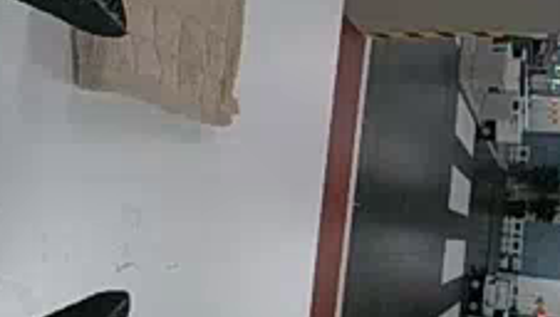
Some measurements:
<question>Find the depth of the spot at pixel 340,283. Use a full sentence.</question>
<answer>The depth of the spot at pixel 340,283 is 3185 millimetres.</answer>
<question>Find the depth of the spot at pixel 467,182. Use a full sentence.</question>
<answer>The depth of the spot at pixel 467,182 is 7745 millimetres.</answer>
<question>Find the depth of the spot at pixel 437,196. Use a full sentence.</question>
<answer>The depth of the spot at pixel 437,196 is 5840 millimetres.</answer>
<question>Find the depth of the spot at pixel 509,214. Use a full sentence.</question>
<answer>The depth of the spot at pixel 509,214 is 11314 millimetres.</answer>
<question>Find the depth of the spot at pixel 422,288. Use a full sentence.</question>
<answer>The depth of the spot at pixel 422,288 is 5416 millimetres.</answer>
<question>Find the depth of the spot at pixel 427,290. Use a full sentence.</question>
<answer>The depth of the spot at pixel 427,290 is 5598 millimetres.</answer>
